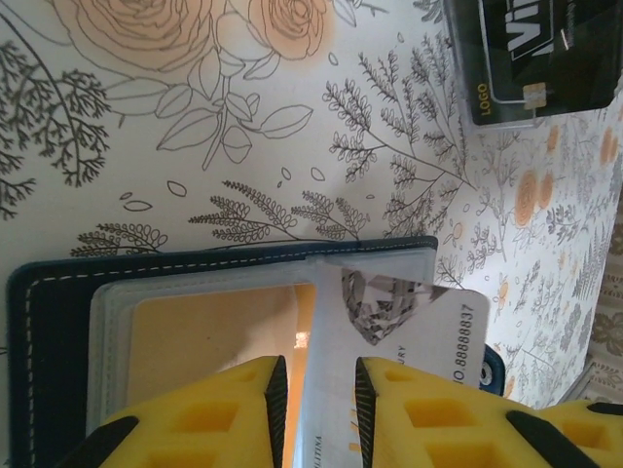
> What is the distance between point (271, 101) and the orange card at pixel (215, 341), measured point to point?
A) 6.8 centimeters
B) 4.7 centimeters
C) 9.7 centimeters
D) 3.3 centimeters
A
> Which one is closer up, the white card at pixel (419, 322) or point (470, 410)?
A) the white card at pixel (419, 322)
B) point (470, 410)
B
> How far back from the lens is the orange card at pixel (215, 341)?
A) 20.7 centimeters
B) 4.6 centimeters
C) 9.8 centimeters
C
